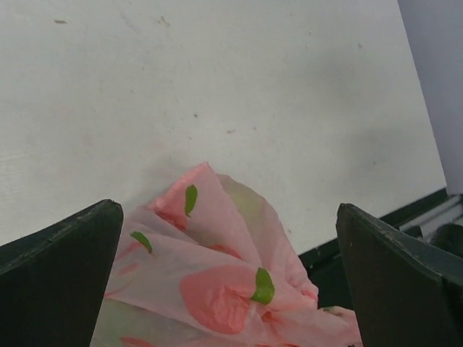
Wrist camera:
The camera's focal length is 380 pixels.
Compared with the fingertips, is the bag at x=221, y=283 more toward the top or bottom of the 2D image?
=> bottom
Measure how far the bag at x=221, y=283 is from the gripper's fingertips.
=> 14.0 centimetres
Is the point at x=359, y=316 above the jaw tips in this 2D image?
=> no
